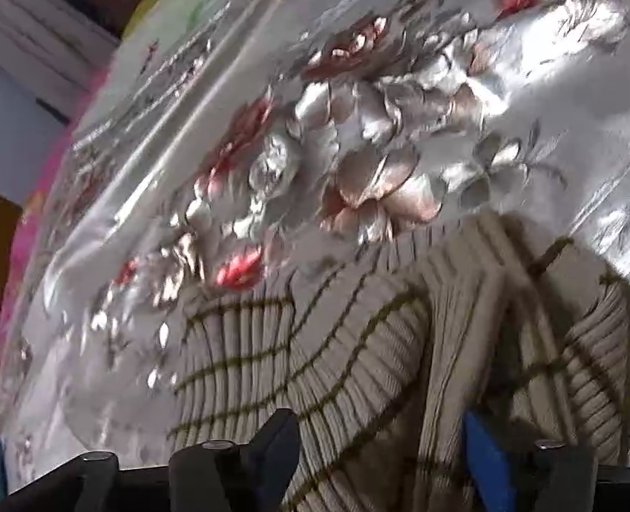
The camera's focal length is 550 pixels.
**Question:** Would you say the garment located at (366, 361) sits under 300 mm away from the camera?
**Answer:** yes

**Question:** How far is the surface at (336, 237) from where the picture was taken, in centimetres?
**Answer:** Somewhere near 28.8 cm.

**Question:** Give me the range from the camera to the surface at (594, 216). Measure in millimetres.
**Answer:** It's roughly 189 mm from the lens.

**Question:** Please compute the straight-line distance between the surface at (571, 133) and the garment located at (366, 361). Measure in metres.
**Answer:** About 0.129 m apart.

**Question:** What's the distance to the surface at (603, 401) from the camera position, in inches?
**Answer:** The depth is 5.9 in.

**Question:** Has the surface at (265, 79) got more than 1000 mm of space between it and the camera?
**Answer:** no

